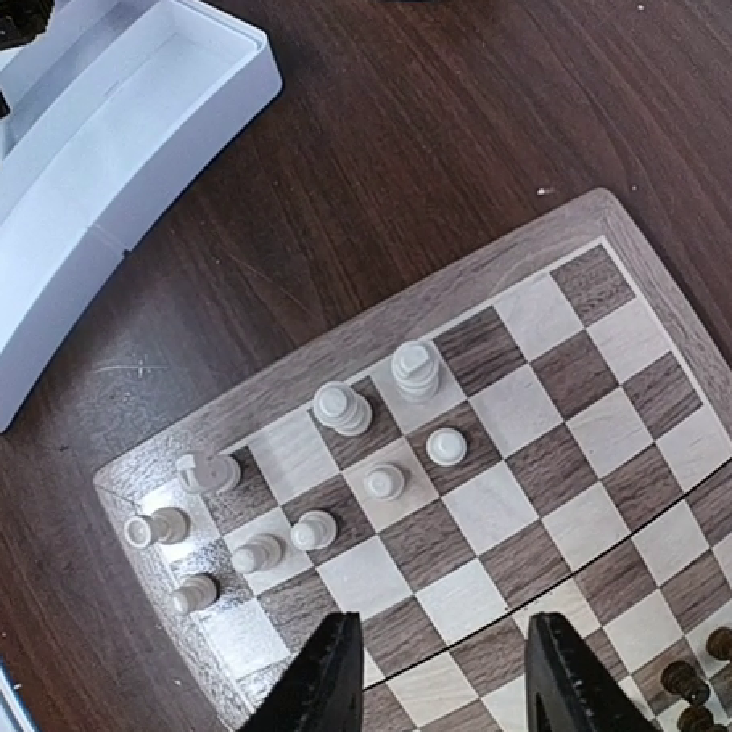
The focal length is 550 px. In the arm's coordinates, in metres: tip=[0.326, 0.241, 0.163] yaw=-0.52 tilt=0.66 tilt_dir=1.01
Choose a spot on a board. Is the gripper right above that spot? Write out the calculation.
Board: pixel (618, 497)
Spot straight below the gripper: (435, 556)
Error right in the picture ~ 0.079 m
Error up in the picture ~ 0.021 m
Picture right, in the arm's axes = (cos(yaw), sin(yaw)) = (cos(-0.52), sin(-0.52)) = (0.868, -0.497)
Picture up, in the arm's axes = (-sin(yaw), cos(yaw)) = (0.497, 0.868)
Move = error right * picture right + error up * picture up = 0.079 * (0.868, -0.497) + 0.021 * (0.497, 0.868) = (0.079, -0.021) m
New position = tip + move = (0.326, 0.241) + (0.079, -0.021) = (0.405, 0.220) m
Distance to move = sqrt(0.079**2 + (-0.021)**2) = 0.082 m
Lined up (within 0.02 m)? 0.082 >= 0.02, so no
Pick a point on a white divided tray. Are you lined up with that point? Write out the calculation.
White divided tray: pixel (140, 81)
Spot straight below the gripper: (435, 556)
Error right in the picture ~ -0.185 m
Error up in the picture ~ 0.270 m
Picture right, in the arm's axes = (cos(yaw), sin(yaw)) = (cos(-0.52), sin(-0.52)) = (0.868, -0.497)
Picture up, in the arm's axes = (-sin(yaw), cos(yaw)) = (0.497, 0.868)
Move = error right * picture right + error up * picture up = -0.185 * (0.868, -0.497) + 0.270 * (0.497, 0.868) = (-0.026, 0.326) m
New position = tip + move = (0.326, 0.241) + (-0.026, 0.326) = (0.300, 0.567) m
Distance to move = sqrt((-0.026)**2 + 0.326**2) = 0.327 m
Lined up (within 0.02 m)? 0.327 >= 0.02, so no
